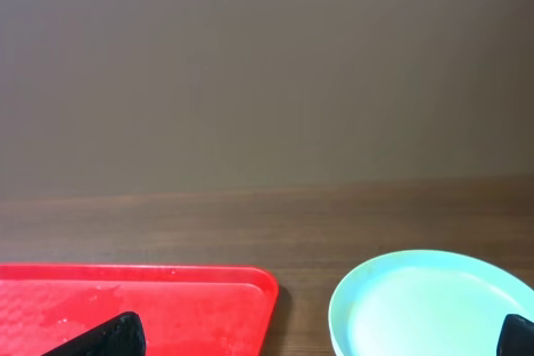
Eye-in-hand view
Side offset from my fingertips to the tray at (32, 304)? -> My estimate is 31.6 centimetres left.
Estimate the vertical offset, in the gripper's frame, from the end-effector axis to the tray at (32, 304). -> Shift 20.2 centimetres down.
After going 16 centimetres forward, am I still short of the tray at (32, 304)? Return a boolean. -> True
